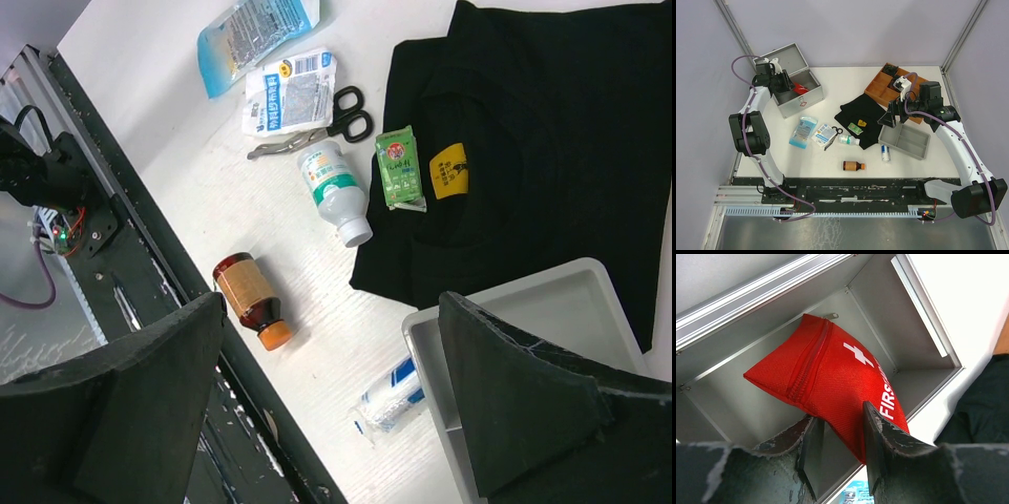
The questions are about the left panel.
* **the green sachet @ (399, 168) offset from gripper (L/R):** 5.9 cm to the right.
* **end effector to the green sachet @ (399, 168) axial:** 20.0 cm.
